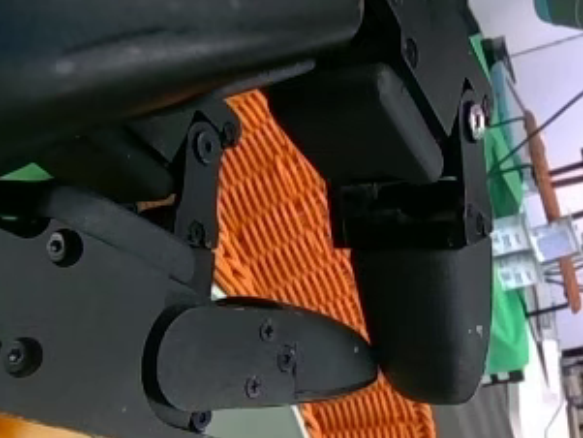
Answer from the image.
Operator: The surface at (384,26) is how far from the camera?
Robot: 0.124 metres.
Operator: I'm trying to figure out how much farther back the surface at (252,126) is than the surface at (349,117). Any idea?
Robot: 0.322 metres.
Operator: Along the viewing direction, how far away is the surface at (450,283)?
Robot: 0.149 metres.
